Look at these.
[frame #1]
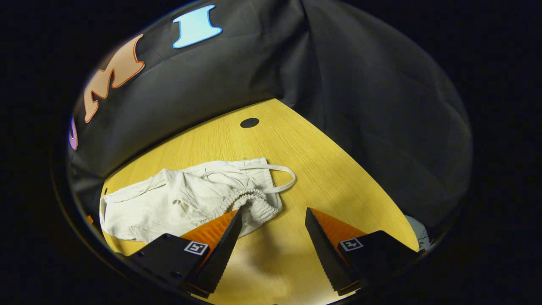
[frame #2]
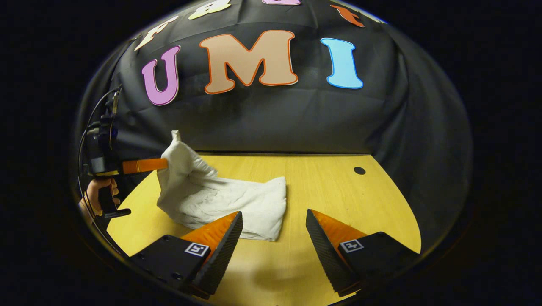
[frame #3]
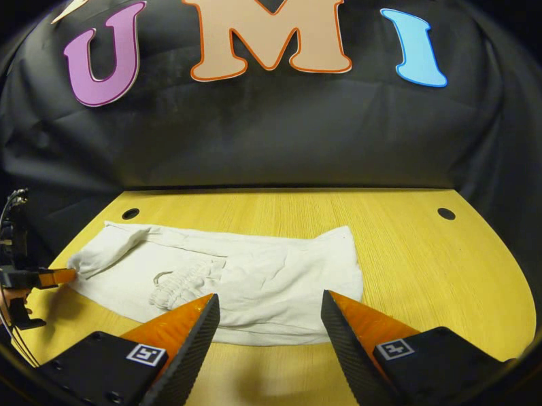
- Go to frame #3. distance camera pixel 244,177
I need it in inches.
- It's 23.7 in away.
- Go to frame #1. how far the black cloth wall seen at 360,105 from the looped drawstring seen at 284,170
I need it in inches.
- About 18.3 in apart.
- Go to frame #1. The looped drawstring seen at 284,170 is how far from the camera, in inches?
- Somewhere near 8.5 in.
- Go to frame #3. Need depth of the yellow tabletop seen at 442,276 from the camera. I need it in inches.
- Looks like 11.6 in.
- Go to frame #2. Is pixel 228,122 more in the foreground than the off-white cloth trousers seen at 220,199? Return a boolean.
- False
